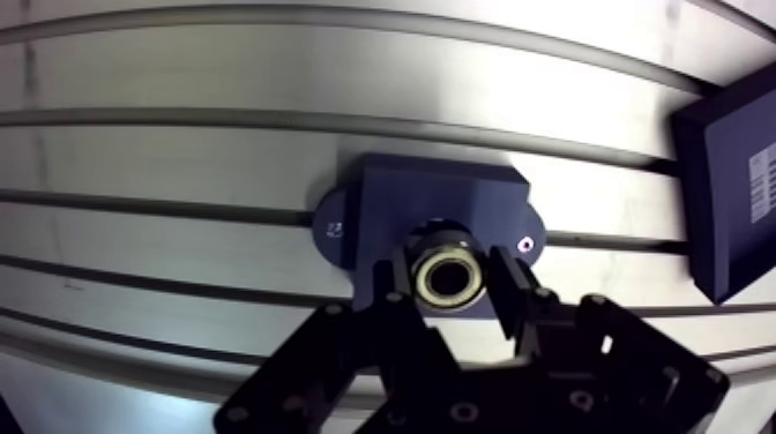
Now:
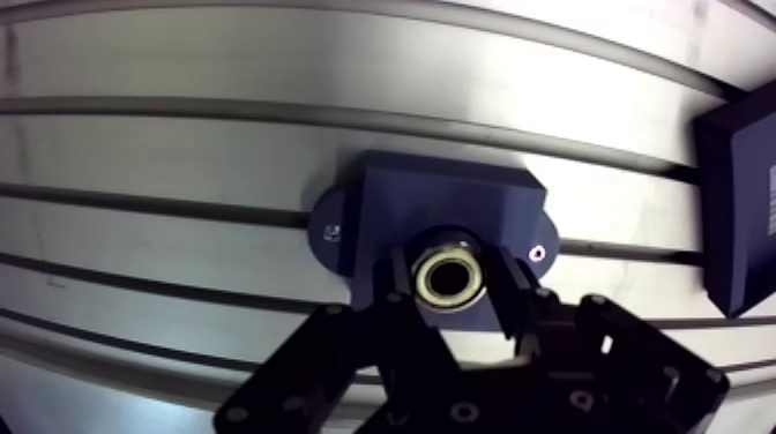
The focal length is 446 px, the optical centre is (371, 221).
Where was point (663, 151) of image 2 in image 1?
[642, 146]
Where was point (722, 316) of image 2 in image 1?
[710, 304]
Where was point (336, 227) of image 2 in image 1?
[338, 225]
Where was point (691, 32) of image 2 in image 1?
[665, 34]
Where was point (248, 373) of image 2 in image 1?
[255, 366]
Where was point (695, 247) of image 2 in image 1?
[679, 237]
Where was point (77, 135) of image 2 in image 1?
[94, 144]
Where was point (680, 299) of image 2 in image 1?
[667, 287]
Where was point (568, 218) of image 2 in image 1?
[554, 212]
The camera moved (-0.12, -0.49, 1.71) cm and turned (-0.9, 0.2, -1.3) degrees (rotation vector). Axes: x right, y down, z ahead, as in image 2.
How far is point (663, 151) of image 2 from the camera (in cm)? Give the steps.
In image 1: (642, 146)
Lens distortion: too large to triangulate
Estimated depth ≈ 18.7 cm
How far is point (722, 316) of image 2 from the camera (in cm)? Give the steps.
In image 1: (710, 304)
Lens distortion: too large to triangulate
Estimated depth ≈ 24.1 cm
